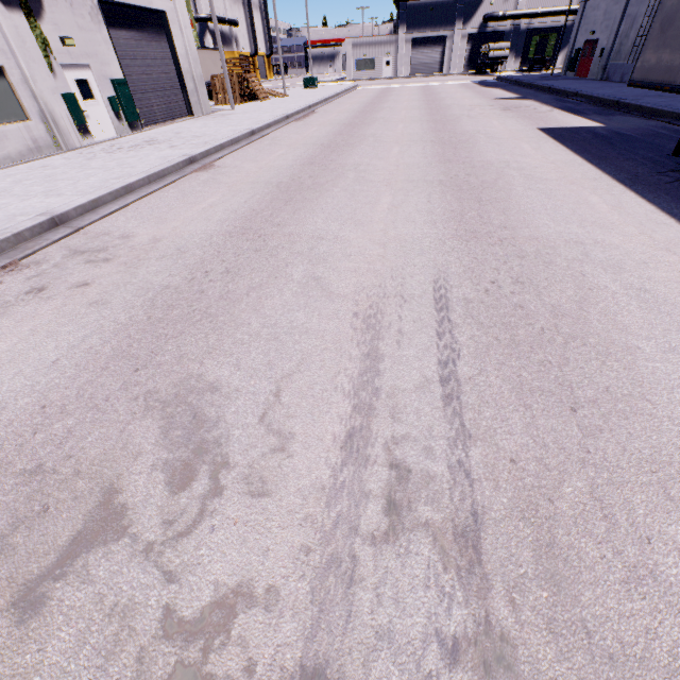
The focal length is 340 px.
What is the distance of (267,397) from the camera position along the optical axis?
2.85 meters

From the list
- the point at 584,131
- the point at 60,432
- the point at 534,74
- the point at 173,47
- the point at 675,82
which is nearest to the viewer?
the point at 60,432

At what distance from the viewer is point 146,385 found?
3.05 m

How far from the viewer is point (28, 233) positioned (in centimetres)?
580

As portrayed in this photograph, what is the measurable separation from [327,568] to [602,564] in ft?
4.82

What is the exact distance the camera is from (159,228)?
6148 millimetres

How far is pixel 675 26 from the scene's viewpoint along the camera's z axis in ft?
27.3

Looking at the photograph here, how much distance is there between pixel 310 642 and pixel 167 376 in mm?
2353

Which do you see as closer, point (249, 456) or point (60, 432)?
point (249, 456)

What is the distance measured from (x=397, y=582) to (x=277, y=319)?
2.65 meters

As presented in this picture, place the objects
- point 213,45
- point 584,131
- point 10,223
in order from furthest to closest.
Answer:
point 213,45
point 584,131
point 10,223

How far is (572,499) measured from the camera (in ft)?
6.82

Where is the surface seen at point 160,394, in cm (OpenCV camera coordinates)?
(-155, 47, 295)

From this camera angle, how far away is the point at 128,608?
177 centimetres

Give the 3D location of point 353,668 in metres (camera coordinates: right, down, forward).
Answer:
(0.06, 1.50, 1.55)

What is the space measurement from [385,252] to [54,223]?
609cm

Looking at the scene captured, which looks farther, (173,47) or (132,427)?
(173,47)

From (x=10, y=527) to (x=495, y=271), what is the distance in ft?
16.5

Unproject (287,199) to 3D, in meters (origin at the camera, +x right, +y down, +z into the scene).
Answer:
(-1.11, -2.96, 7.14)

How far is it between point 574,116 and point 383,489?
18.1m

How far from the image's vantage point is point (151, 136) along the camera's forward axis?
13.8m

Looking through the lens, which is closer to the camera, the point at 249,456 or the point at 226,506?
the point at 226,506

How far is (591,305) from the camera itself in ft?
11.9
